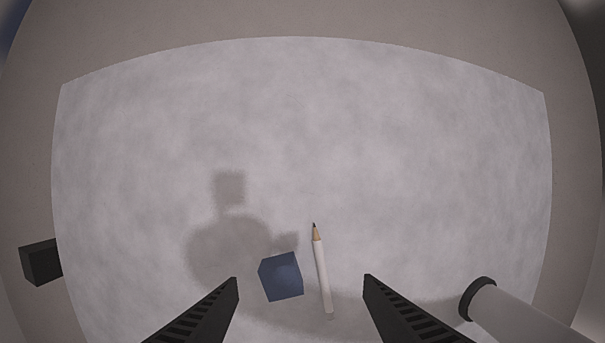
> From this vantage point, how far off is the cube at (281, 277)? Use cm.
24 cm or so.
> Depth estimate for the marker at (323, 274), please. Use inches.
I'd say 11 in.
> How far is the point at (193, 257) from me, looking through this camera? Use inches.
The point at (193, 257) sits about 11 in away.
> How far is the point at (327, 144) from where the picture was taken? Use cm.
Around 29 cm.
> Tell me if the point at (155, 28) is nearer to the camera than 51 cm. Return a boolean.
false
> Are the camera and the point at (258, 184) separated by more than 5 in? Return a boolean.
true
